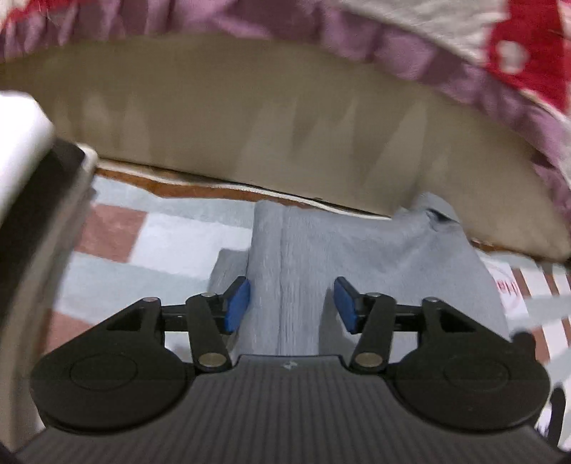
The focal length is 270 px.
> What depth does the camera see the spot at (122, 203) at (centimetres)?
24.7 cm
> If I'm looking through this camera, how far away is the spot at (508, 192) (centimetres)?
29.5 cm
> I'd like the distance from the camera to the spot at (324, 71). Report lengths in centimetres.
21.6 cm
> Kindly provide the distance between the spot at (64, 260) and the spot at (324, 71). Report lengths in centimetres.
30.4 cm
